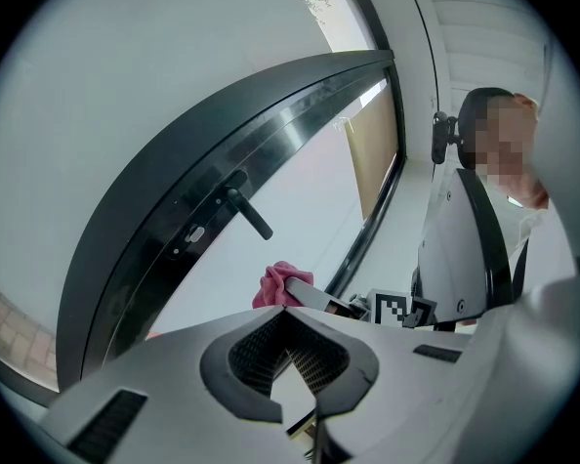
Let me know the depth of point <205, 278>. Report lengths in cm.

32.5

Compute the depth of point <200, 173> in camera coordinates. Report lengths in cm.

18.8

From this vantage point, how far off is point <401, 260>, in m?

0.963

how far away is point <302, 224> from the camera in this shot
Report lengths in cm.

52.2

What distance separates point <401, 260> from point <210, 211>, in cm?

125.0

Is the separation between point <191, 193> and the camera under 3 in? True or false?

False.

